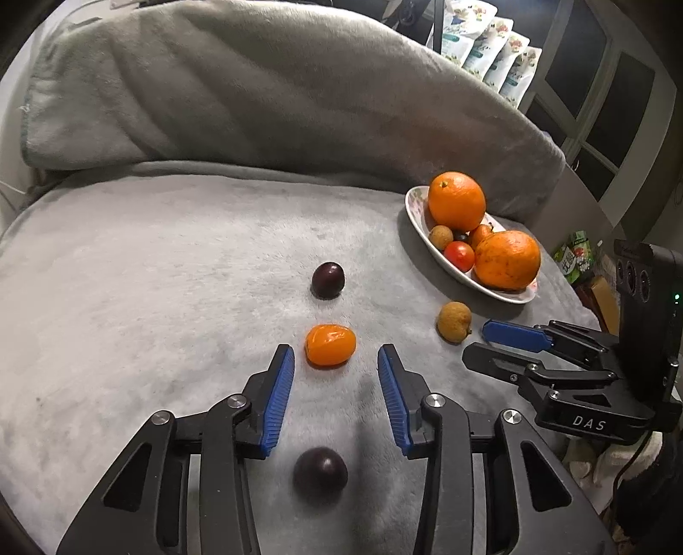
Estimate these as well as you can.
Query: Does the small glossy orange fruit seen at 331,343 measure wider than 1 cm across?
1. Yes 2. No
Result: 1
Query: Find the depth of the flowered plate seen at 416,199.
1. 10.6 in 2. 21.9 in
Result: 1
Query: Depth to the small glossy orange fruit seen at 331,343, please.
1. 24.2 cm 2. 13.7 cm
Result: 2
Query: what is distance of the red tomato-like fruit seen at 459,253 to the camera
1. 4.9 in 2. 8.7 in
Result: 2
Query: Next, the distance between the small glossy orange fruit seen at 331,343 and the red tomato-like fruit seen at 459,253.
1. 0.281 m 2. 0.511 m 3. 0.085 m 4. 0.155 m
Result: 4
